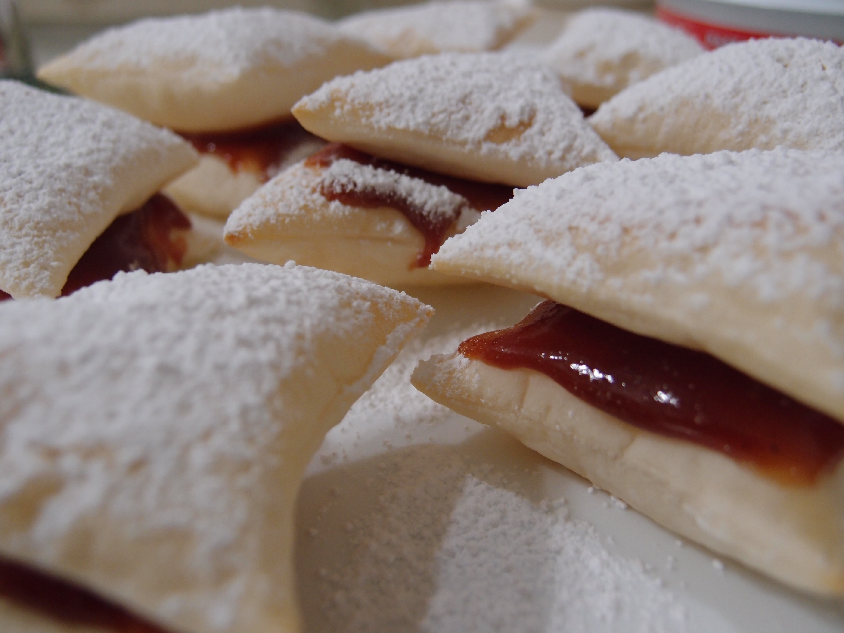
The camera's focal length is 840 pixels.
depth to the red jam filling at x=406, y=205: 131 mm
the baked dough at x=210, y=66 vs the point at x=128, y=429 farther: the baked dough at x=210, y=66
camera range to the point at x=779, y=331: 87 mm
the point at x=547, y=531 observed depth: 99 mm
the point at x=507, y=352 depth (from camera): 109 mm
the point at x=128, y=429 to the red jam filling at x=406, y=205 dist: 62 mm
